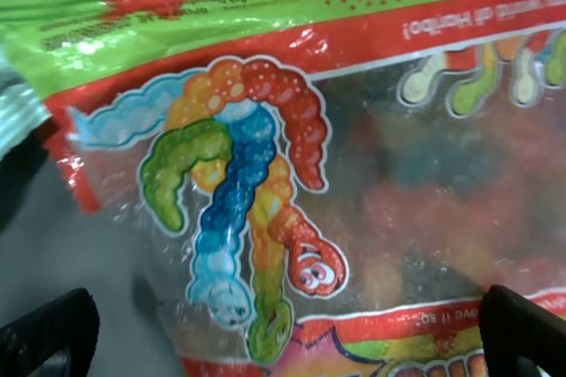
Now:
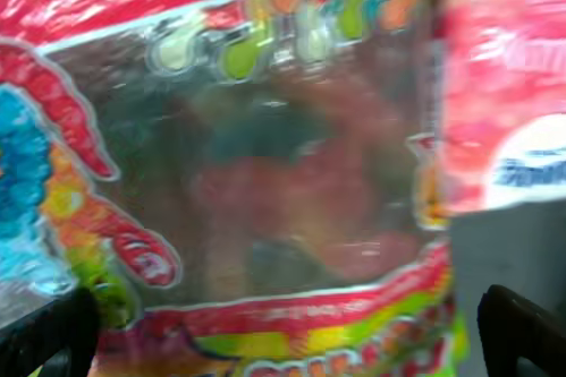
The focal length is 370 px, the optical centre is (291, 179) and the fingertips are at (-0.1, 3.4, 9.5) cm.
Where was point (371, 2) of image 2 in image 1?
out of view
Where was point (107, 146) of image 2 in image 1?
[325, 163]
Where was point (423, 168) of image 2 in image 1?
out of view
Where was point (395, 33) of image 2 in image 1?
out of view
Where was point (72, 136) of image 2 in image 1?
[298, 152]
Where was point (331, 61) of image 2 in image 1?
[534, 104]
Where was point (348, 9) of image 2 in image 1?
[555, 58]
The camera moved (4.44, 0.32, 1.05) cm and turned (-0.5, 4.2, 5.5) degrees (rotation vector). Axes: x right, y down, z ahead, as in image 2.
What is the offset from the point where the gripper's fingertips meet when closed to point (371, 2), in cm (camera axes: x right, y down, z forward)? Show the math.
Match in image 1: out of view, so can't triangulate
Depth ≈ 8.8 cm
Right of the camera = (x - centre x) · depth / focal length = (371 - 291) · 8.8 / 370 = 1.9 cm
Down from the camera = (y - centre y) · depth / focal length = (2 - 179) · 8.8 / 370 = -4.2 cm
Offset = (right, down, depth) - fingertips = (1.9, -4.2, 8.8) - (-0.1, 3.4, 9.5) = (2.0, -7.6, -0.7) cm
Between the fingers? no
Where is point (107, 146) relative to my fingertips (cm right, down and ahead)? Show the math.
Match in image 1: (325, 163)
Lens distortion: small
Corrected for the turn = (325, 163) rotated by (0.5, -4.2, -5.5) degrees = (296, 158)
Parallax in x = 296 - 107 = 189 px
Pixels from centre = 296 - 291 = 5 px
Depth = (focal length · move right - pixels from centre · move ahead) / parallax = (370 · 4.44 - 5 · 1.05) / 189 = (1642.8 - 5.25) / 189 = 1637.55 / 189 = 8.7 cm
Right of the camera = (x - centre x) · depth / focal length = (107 - 291) · 8.7 / 370 = -4.3 cm
Down from the camera = (y - centre y) · depth / focal length = (146 - 179) · 8.7 / 370 = -0.8 cm
Offset = (right, down, depth) - fingertips = (-4.3, -0.8, 8.7) - (-0.1, 3.4, 9.5) = (-4.2, -4.2, -0.8) cm
Between the fingers? no
